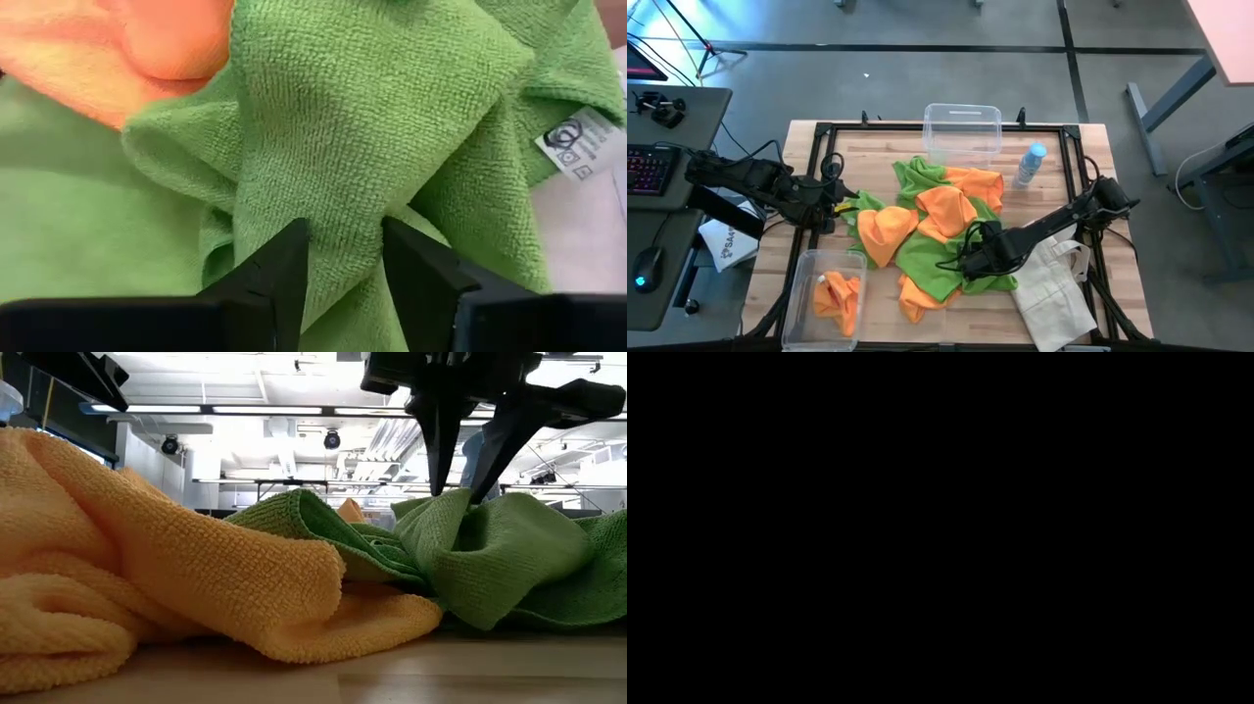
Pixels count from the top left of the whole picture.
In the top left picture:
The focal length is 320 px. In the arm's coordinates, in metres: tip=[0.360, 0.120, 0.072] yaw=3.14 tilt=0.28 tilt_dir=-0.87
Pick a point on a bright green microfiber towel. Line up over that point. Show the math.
Bright green microfiber towel: at (391, 118)
Going straight down, the gripper lands at: (349, 231)
Offset right in the picture: about 0.013 m
Offset up in the picture: about 0.038 m
Picture right, in the arm's axes = (cos(yaw), sin(yaw)) = (cos(3.14), sin(3.14)) = (-1.000, 0.002)
Picture up, in the arm's axes = (-sin(yaw), cos(yaw)) = (-0.002, -1.000)
Move = offset right * picture right + offset up * picture up = 0.013 * (-1.000, 0.002) + 0.038 * (-0.002, -1.000) = (-0.013, -0.038) m
Target = tip + move = (0.360, 0.120) + (-0.013, -0.038) = (0.347, 0.082) m
Distance to move = sqrt((-0.013)^2 + (-0.038)^2) = 0.040 m
Lined up before moving (within 0.02 m)? 0.040 >= 0.02, so no
